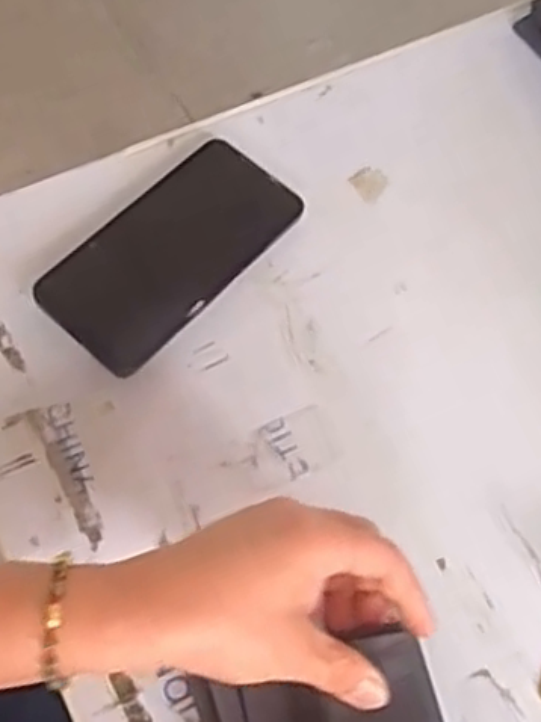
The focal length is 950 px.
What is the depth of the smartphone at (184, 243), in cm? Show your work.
Edges: (71, 338), (259, 164)
True size across the line of sight ≈ 15.3 cm
Apparent size = √((259 - 71)² + (338 - 164)²) = 256 px
Depth = focal length · true size / apparent size = 950 · 15.3 / 256 = 56.8 cm
